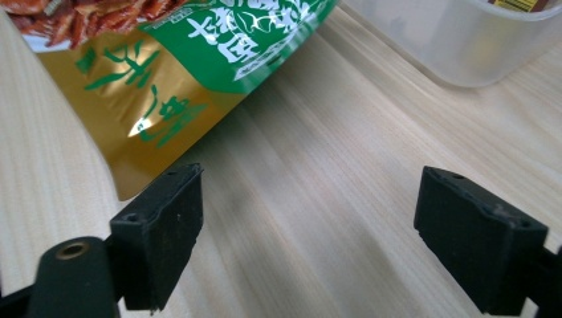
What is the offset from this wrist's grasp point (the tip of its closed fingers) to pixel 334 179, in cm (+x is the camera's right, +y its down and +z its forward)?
(1.7, 0.3, 2.4)

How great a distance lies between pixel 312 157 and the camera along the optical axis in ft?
0.468

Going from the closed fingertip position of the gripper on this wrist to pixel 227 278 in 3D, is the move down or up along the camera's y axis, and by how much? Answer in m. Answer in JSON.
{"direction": "down", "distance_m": 0.042}

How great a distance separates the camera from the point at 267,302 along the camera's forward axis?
0.111 meters

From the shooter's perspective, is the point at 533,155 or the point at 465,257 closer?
the point at 465,257

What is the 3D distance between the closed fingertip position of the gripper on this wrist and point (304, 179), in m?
0.025

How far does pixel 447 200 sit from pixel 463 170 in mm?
74

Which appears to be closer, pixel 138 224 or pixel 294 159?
pixel 138 224

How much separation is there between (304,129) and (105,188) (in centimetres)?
10.1

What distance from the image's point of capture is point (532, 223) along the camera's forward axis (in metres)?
0.061

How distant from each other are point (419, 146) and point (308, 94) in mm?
65

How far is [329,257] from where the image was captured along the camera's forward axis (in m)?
0.119

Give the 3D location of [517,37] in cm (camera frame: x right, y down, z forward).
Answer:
(10.1, -5.2, 12.2)

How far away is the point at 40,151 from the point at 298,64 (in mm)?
148

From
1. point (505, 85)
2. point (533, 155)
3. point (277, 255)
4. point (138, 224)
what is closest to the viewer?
point (138, 224)

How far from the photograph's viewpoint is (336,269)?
116 mm

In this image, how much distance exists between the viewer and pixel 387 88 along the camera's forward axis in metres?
0.165

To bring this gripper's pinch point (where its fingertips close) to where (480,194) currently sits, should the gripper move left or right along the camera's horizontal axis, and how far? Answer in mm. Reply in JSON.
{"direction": "right", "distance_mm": 42}

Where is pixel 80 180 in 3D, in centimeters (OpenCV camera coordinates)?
(-9.7, 1.1, 13.9)

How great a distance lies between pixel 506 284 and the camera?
64mm

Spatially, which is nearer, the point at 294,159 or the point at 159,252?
the point at 159,252

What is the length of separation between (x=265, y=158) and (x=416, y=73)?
105 millimetres

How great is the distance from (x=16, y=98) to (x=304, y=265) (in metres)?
0.187

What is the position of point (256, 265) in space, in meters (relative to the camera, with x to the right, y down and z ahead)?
(-0.010, 0.044, 0.118)

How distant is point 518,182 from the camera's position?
0.134 m

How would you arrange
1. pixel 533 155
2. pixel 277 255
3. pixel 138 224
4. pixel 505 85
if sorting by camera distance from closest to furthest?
pixel 138 224, pixel 277 255, pixel 533 155, pixel 505 85

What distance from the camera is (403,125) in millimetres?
151
